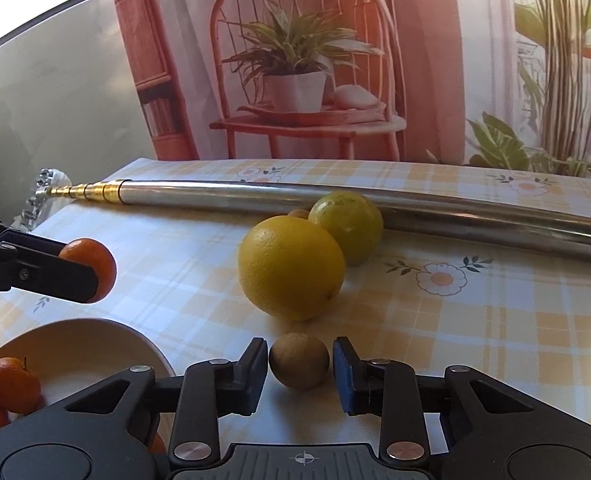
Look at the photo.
Operator: So how far away from us is pixel column 4, row 156 in this picture?
Robot: 1039 mm
Operator: So how far away from us is pixel column 242, row 262 in this picture?
Robot: 193 mm
Operator: So how far away from us is pixel column 278, row 138 in this picture?
Robot: 776 mm
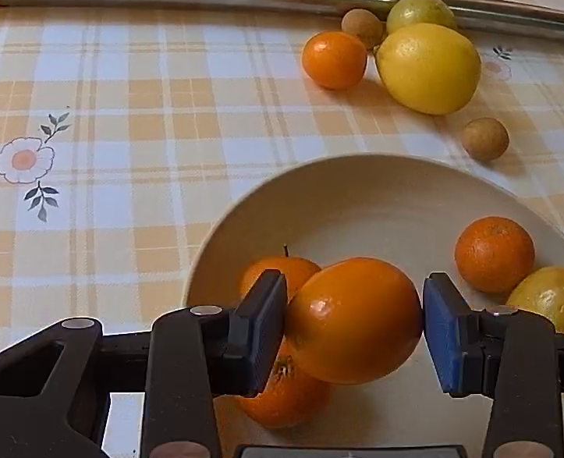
Operator: So how far away from us is pixel column 460, row 30 in this picture?
Robot: 418 mm
Operator: So how far away from us is pixel column 39, row 235 in this picture?
Robot: 252 mm
Operator: So how far away from us is pixel column 498, row 245 in this picture?
Robot: 251 mm
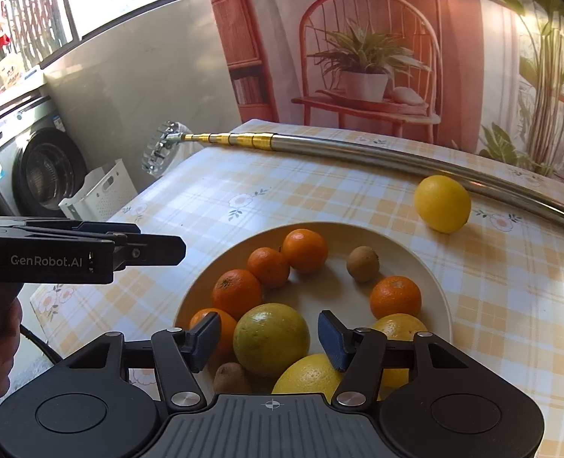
Operator: So how far away from us is pixel column 143, row 194 in this picture?
Robot: 429 mm
Operator: So how far away from us is pixel column 114, row 187 in this picture?
Robot: 1044 mm
Operator: So how far away from us is pixel column 422, row 340 in this picture?
Robot: 81 mm
